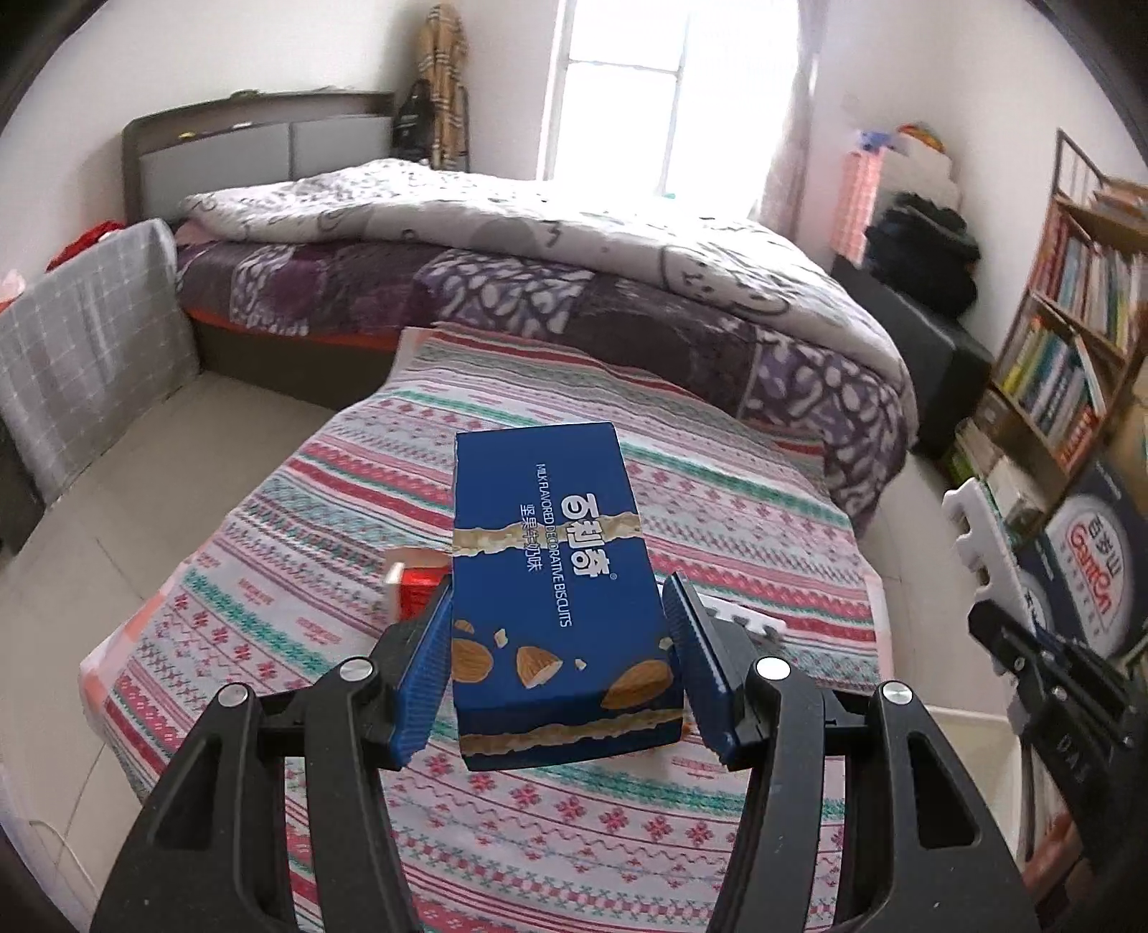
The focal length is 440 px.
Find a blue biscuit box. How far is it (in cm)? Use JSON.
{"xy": [564, 662], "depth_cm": 9.9}
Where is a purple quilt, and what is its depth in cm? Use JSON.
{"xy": [305, 289], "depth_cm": 69.6}
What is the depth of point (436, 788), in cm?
21.2
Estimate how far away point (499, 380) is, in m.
0.539
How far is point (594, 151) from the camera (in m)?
2.104
